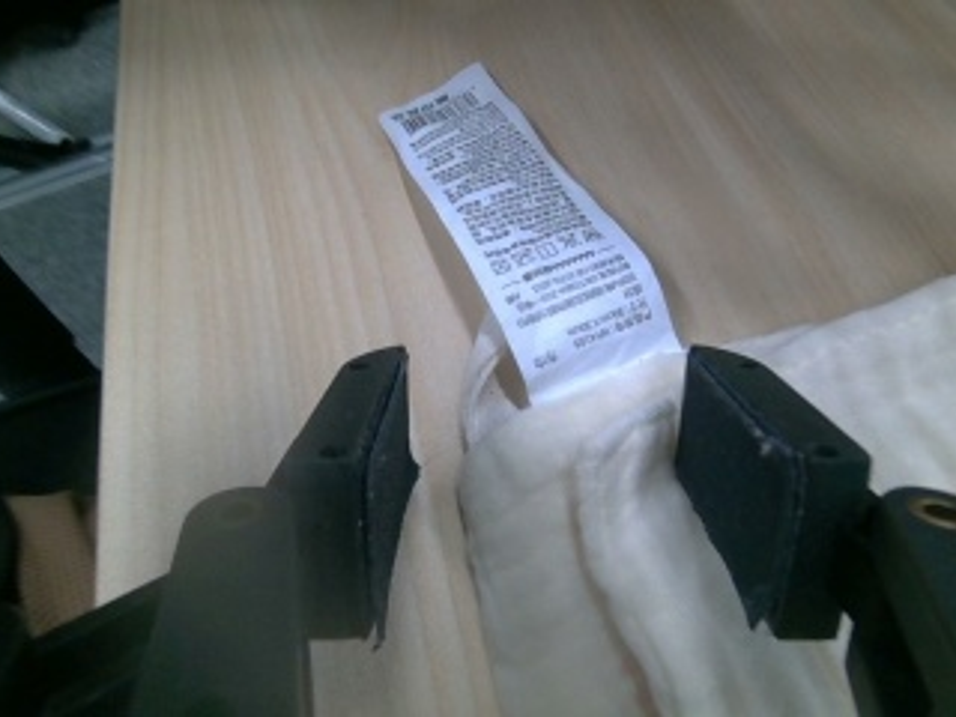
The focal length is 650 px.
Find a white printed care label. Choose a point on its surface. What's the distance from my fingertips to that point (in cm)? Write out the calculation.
Where the fingertips would meet: pixel (540, 395), depth ≈ 11.2 cm
White printed care label: pixel (563, 273), depth ≈ 12.6 cm
Forward = object depth - fingertip depth = 12.6 - 11.2 = 1.4 cm
Right of the fingertips ≈ 0.6 cm
Down from the fingertips ≈ -2.3 cm
Total distance = √(forward² + right² + down²) = √(1.4² + 0.6² + (-2.3)²) = 2.8 cm
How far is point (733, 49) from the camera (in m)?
0.154
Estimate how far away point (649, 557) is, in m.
0.105
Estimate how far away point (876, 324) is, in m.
0.116
